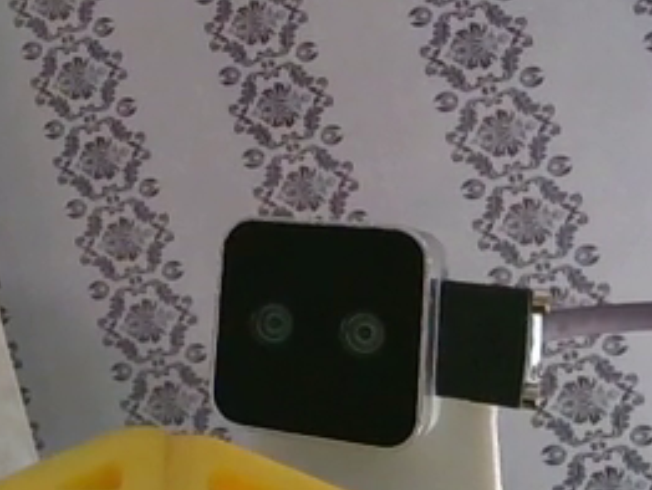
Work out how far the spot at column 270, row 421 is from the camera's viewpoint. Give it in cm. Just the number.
19.3
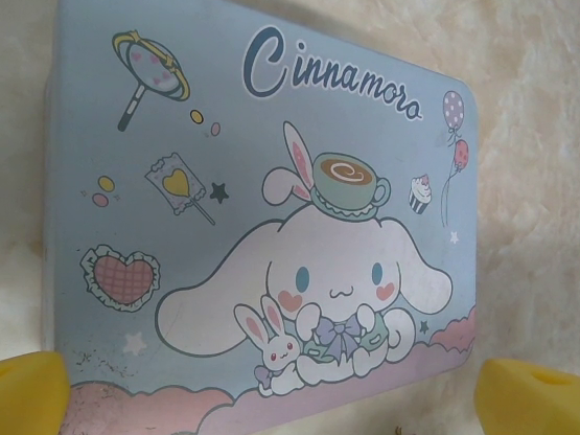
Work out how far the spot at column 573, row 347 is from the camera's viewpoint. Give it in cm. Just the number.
43.4
